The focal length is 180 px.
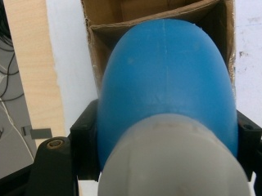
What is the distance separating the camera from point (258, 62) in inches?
10.23

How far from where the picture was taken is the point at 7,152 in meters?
1.207

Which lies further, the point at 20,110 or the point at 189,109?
the point at 20,110

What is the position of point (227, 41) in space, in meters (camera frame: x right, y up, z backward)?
(0.065, 0.038, -0.117)

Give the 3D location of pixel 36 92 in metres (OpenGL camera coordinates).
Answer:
(-0.181, 0.010, -0.350)

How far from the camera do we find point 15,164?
121.6 centimetres

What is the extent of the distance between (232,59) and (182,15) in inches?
1.80

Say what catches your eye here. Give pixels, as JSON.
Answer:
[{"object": "blue bottle", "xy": [167, 77]}]

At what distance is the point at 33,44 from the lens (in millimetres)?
332

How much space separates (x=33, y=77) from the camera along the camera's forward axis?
0.345 metres

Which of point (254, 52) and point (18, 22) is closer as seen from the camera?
point (254, 52)

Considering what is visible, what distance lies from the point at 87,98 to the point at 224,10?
25.2 centimetres

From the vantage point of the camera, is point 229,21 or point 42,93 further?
point 42,93

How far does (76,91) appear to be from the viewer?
1.043 feet

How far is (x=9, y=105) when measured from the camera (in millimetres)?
1134

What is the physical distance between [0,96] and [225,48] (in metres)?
1.331

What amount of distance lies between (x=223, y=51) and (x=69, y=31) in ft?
0.843

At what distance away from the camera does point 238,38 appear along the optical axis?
25.9 centimetres
